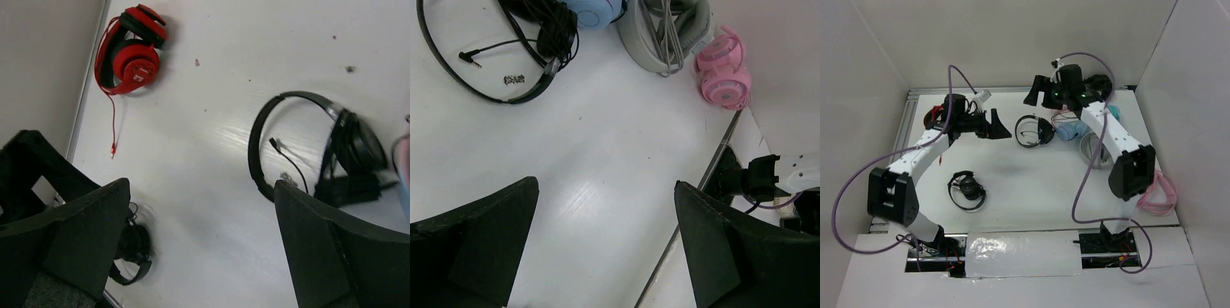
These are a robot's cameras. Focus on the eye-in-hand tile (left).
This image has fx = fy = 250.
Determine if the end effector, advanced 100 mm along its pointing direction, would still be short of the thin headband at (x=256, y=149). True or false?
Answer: true
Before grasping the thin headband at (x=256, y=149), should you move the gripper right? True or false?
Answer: true
